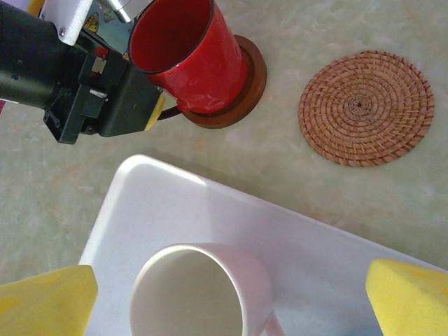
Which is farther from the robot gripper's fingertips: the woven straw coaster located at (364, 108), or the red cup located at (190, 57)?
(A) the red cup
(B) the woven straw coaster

B

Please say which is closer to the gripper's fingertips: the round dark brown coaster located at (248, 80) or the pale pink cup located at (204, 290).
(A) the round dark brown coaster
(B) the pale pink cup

B

